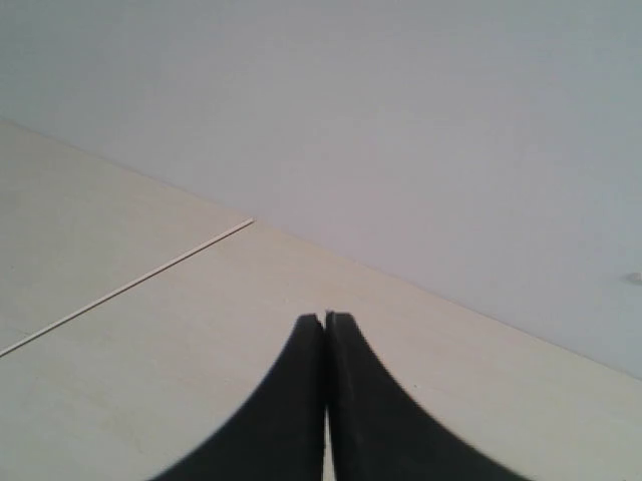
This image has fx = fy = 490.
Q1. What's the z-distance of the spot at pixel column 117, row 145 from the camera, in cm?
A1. 82.5 centimeters

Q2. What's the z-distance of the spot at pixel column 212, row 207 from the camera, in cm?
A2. 80.8 centimeters

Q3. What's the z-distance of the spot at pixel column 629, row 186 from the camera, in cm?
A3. 55.7 centimeters

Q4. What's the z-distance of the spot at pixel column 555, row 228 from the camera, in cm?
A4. 60.3 centimeters

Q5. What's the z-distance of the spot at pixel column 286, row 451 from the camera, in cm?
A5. 6.4 centimeters

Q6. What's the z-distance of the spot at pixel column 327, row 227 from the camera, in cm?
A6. 72.7 centimeters

